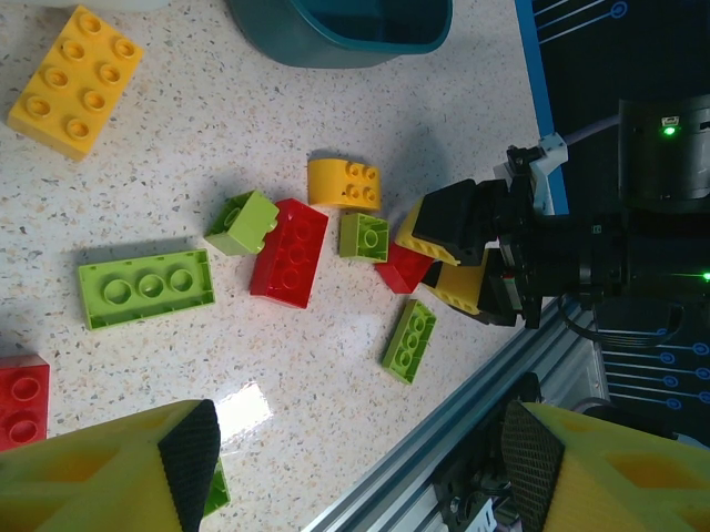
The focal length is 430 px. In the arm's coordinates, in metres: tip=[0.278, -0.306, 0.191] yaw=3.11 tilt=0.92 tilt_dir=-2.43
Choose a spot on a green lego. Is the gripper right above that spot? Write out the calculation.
Green lego: pixel (139, 288)
Going straight down, the gripper lands at: (123, 353)
Gap right in the image ≈ 0.003 m
Gap up in the image ≈ 0.033 m
Image right, in the arm's axes = (cos(yaw), sin(yaw)) = (cos(3.11), sin(3.11)) = (-1.000, 0.032)
Image up, in the arm's axes = (-sin(yaw), cos(yaw)) = (-0.032, -1.000)
Move = gap right × image right + gap up × image up = 0.003 × (-1.000, 0.032) + 0.033 × (-0.032, -1.000) = (-0.004, -0.033) m
New position = tip + move = (0.278, -0.306) + (-0.004, -0.033) = (0.274, -0.339) m
Length of the move = √((-0.004)² + (-0.033)²) = 0.033 m
Lined up (within 0.02 m)? 0.033 ≥ 0.02, so no
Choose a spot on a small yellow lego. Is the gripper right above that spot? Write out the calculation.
Small yellow lego: pixel (62, 110)
Going straight down, the gripper lands at: (123, 353)
Gap right in the image ≈ -0.037 m
Gap up in the image ≈ 0.113 m
Image right, in the arm's axes = (cos(yaw), sin(yaw)) = (cos(3.11), sin(3.11)) = (-1.000, 0.032)
Image up, in the arm's axes = (-sin(yaw), cos(yaw)) = (-0.032, -1.000)
Move = gap right × image right + gap up × image up = -0.037 × (-1.000, 0.032) + 0.113 × (-0.032, -1.000) = (0.033, -0.114) m
New position = tip + move = (0.278, -0.306) + (0.033, -0.114) = (0.311, -0.420) m
Length of the move = √(0.033² + (-0.114)²) = 0.119 m
Lined up (within 0.02 m)? 0.119 ≥ 0.02, so no
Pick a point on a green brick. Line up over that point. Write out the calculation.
Green brick: pixel (407, 346)
Going straight down, the gripper lands at: (123, 353)
Gap right in the image ≈ 0.208 m
Gap up in the image ≈ -0.007 m
Image right, in the arm's axes = (cos(yaw), sin(yaw)) = (cos(3.11), sin(3.11)) = (-1.000, 0.032)
Image up, in the arm's axes = (-sin(yaw), cos(yaw)) = (-0.032, -1.000)
Move = gap right × image right + gap up × image up = 0.208 × (-1.000, 0.032) + (-0.007) × (-0.032, -1.000) = (-0.208, 0.014) m
New position = tip + move = (0.278, -0.306) + (-0.208, 0.014) = (0.070, -0.292) m
Length of the move = √((-0.208)² + 0.014²) = 0.208 m
Lined up already (within 0.02 m)? 0.208 ≥ 0.02, so no
